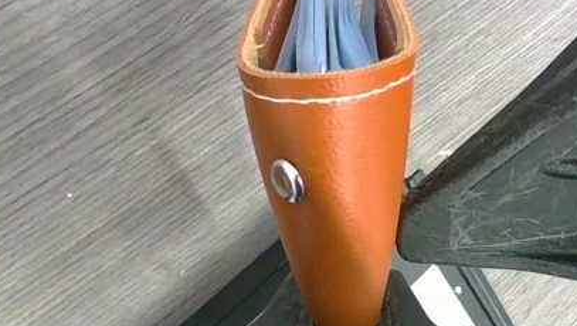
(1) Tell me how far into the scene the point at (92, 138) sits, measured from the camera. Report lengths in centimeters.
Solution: ~21.7 cm
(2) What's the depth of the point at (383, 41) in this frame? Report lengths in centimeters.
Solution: ~10.2 cm
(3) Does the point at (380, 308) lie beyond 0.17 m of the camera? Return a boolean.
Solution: False
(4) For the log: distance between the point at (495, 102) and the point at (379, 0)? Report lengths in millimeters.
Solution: ~194 mm
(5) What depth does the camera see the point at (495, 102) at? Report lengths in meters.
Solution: ~0.283 m
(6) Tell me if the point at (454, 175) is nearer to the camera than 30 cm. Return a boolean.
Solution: True
